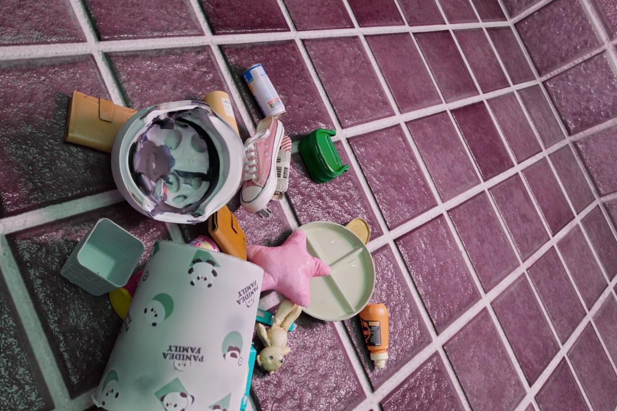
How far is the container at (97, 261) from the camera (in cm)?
87.6
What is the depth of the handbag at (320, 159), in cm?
134.2
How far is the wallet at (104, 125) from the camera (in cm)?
101.0
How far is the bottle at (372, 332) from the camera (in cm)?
124.6
